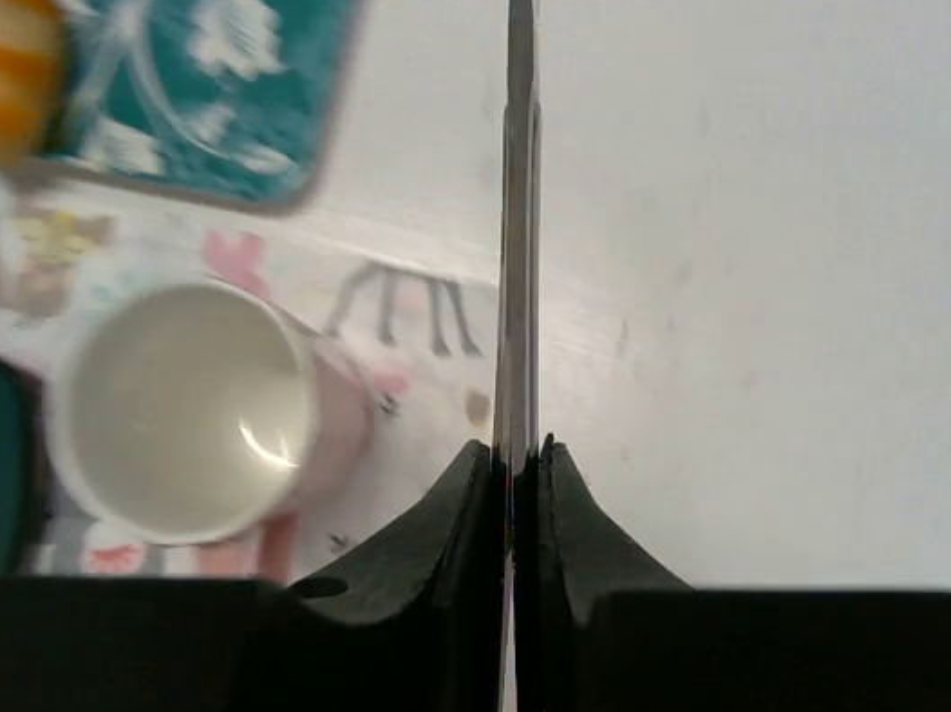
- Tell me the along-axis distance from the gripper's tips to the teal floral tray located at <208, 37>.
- 26.1 cm.
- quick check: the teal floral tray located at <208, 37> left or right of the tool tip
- Left.
